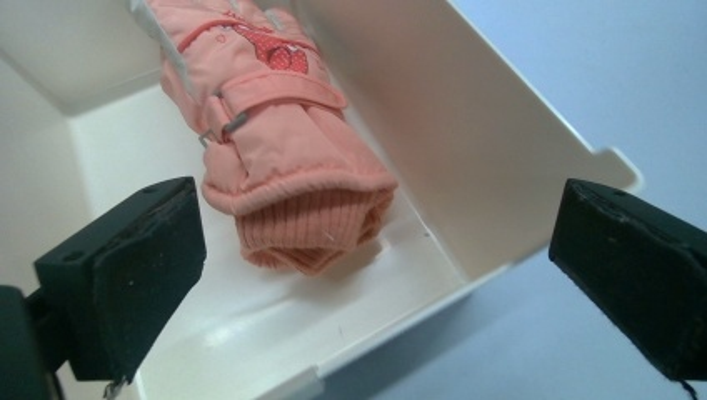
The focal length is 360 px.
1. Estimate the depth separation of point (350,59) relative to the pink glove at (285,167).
Around 11.4 cm.
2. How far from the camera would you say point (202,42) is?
Around 18.0 cm.
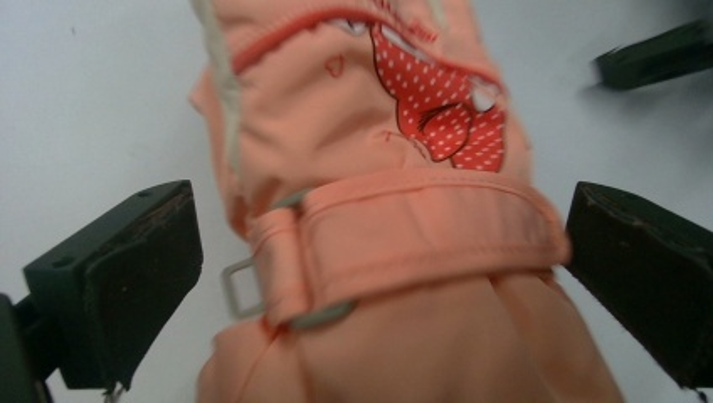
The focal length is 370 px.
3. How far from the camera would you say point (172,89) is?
Around 18.2 cm.
